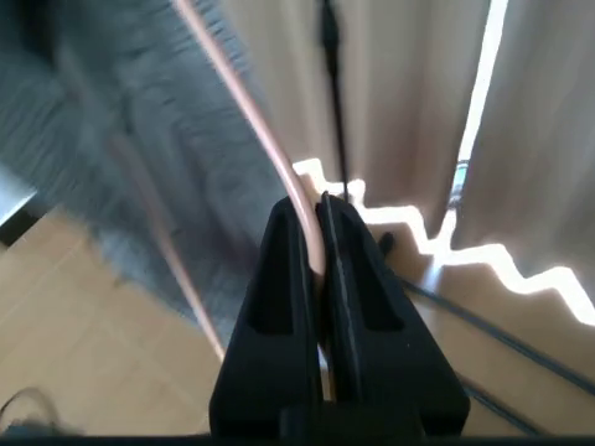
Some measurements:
Relative to the camera, pixel (403, 125) sits at a depth of eighty-six centimetres.
The camera depth at pixel (553, 99) is sixty-six centimetres.
Pixel (532, 53) is at a depth of sixty-one centimetres.
